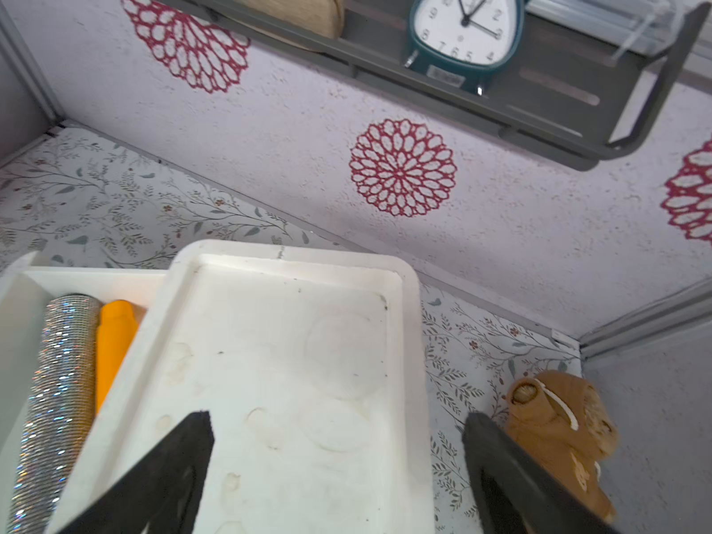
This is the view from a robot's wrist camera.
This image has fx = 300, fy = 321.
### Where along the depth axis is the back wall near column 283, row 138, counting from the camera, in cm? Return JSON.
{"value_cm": 49.6}

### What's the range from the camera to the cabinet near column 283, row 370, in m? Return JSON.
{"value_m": 0.216}

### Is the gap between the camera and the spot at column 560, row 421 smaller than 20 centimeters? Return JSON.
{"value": false}

